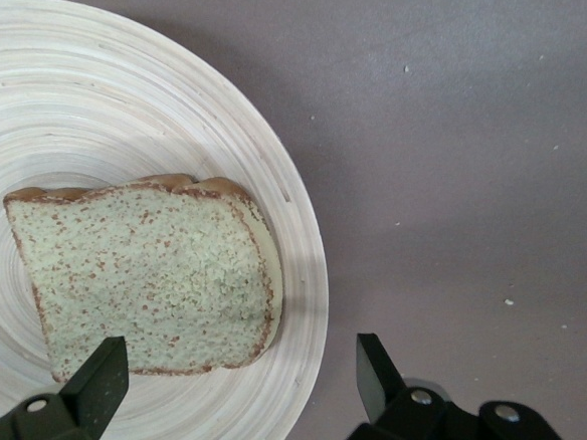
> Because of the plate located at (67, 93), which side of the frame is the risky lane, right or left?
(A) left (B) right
(A) left
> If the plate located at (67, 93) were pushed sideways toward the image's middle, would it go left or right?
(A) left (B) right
(B) right
